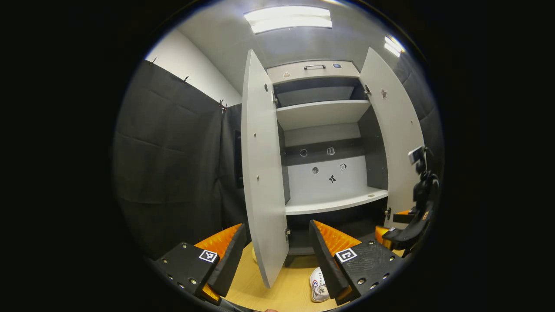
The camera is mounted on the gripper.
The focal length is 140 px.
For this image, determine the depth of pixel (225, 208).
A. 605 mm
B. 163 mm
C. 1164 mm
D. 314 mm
C
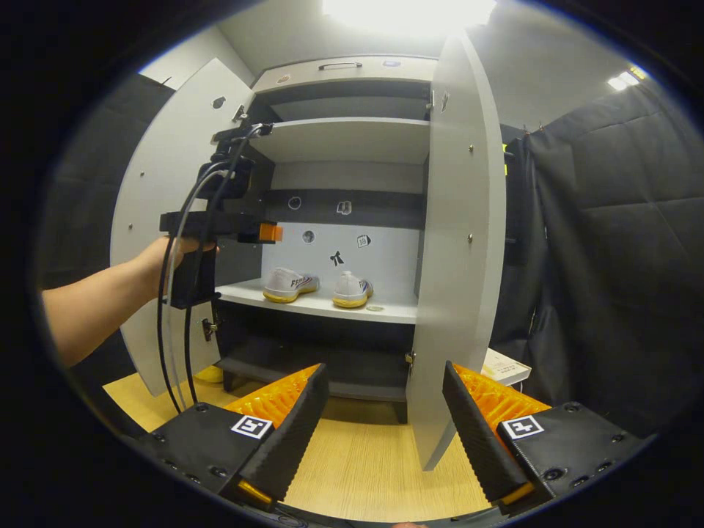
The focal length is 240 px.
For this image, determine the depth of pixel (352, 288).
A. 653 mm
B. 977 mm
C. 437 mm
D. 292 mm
C
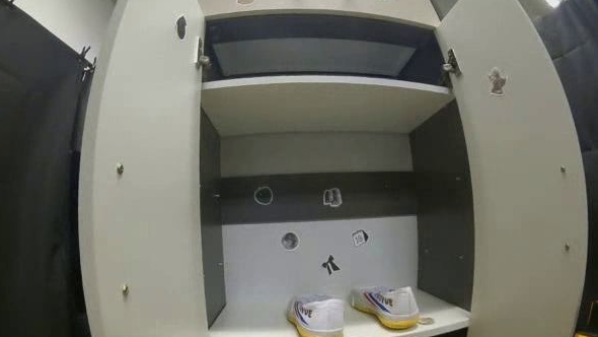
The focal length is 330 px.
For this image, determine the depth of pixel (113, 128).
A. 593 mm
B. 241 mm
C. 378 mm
B
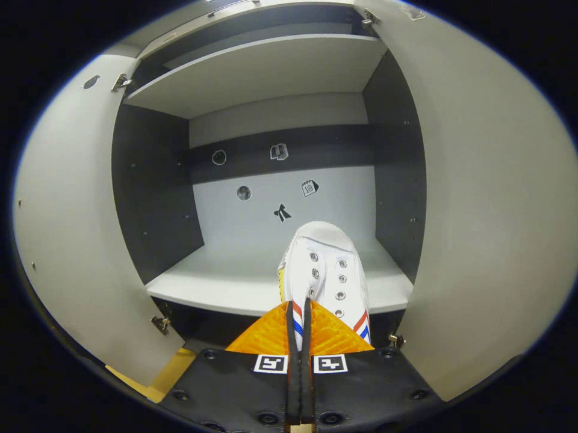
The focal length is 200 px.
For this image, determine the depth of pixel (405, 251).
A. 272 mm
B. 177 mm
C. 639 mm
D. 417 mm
A
